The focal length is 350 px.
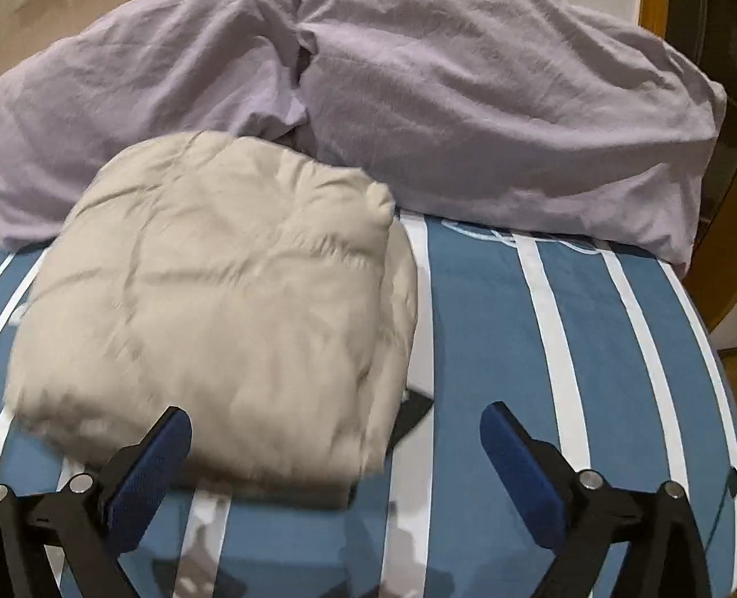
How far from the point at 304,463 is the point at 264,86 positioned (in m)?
0.37

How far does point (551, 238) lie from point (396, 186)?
200mm

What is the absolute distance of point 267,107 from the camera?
12.74 inches

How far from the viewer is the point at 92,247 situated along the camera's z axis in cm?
17.0

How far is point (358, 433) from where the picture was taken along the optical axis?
0.461ft

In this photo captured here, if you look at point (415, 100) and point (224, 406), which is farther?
point (415, 100)

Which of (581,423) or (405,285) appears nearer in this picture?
(405,285)

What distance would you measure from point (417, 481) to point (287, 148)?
369mm

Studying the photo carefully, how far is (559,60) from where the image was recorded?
0.27m

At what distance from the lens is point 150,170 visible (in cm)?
22.2

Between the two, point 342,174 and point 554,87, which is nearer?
point 342,174

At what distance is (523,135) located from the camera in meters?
0.30

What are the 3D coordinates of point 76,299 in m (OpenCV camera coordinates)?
(-0.161, -0.001, 0.143)

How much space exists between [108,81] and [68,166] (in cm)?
13.0

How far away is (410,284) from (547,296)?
0.636 ft

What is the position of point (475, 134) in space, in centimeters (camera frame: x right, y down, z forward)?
(10.7, -16.0, 30.2)

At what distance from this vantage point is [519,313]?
0.30 meters

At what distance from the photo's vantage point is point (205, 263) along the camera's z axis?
0.16m

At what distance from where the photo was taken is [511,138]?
0.985 feet

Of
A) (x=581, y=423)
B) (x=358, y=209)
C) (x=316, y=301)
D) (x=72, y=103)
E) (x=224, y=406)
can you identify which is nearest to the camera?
(x=224, y=406)

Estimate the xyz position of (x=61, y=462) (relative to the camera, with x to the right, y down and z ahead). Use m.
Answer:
(-0.254, 0.137, 0.180)

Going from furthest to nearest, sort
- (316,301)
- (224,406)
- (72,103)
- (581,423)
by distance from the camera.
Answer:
(72,103) > (581,423) > (316,301) > (224,406)

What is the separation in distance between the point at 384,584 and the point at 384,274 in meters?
0.19
